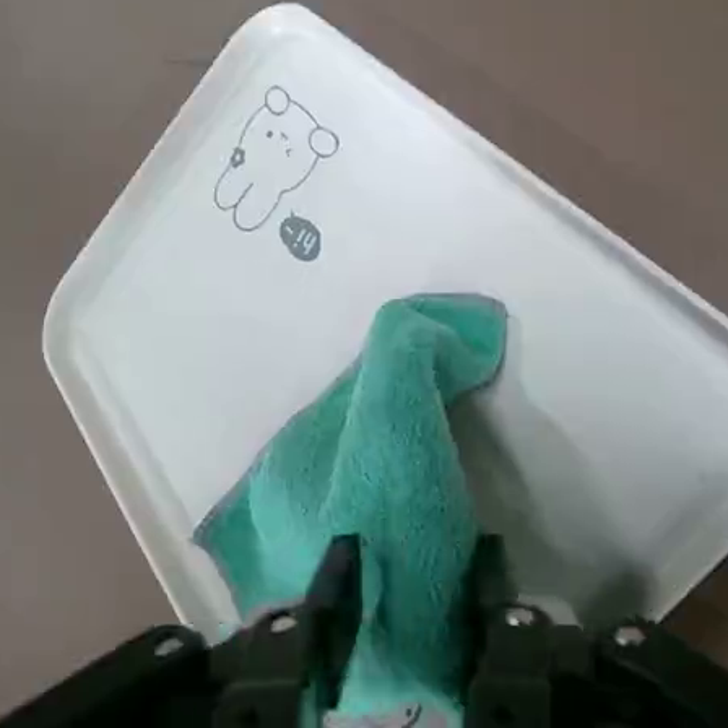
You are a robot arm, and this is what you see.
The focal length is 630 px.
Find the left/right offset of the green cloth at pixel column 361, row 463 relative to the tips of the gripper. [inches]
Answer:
I'd say 0.6 in left.
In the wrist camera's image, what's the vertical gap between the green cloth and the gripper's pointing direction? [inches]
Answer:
Just 0.9 in up.
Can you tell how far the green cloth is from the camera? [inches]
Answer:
Estimated at 6.3 in.
